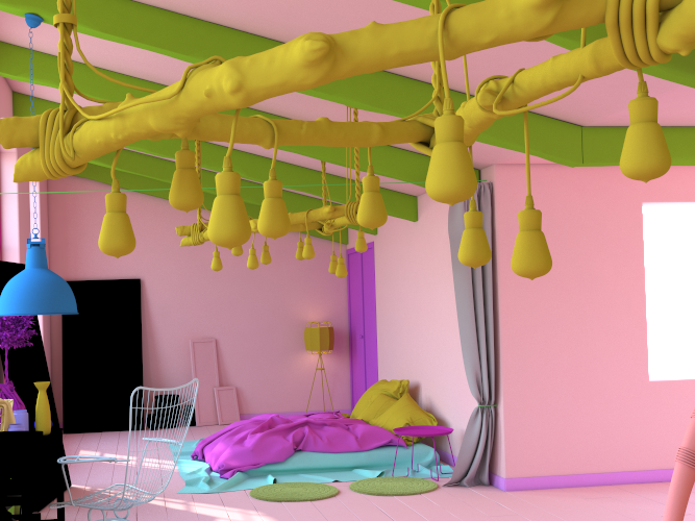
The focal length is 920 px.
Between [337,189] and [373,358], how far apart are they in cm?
325

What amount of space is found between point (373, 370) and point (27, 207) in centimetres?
515

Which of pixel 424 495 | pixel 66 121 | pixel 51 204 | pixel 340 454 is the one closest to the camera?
pixel 66 121

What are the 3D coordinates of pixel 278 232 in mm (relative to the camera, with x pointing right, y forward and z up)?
(-206, 2755, 82)

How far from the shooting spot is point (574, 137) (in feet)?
22.3

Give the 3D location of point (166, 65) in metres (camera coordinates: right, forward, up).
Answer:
(-1.49, 7.54, 1.60)

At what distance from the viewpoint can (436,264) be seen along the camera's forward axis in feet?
33.2

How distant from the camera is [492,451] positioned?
862 cm

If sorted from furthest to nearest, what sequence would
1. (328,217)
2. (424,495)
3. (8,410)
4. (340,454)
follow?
(340,454)
(424,495)
(328,217)
(8,410)

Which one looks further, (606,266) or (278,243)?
(278,243)

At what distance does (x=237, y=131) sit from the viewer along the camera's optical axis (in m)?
2.74

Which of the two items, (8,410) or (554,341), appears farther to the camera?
(554,341)

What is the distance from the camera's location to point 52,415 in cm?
874

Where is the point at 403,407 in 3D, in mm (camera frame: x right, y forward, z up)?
(610, 10105, -1609)

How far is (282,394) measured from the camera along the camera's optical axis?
13974mm

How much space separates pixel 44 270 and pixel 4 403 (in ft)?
2.95

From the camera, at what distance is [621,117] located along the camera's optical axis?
655 centimetres

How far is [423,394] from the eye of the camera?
1064cm

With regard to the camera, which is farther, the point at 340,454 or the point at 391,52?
the point at 340,454

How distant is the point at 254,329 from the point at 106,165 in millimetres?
3571

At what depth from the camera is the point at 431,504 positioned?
7.80 m

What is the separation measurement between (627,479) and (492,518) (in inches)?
75.6

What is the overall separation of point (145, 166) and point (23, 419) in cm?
590
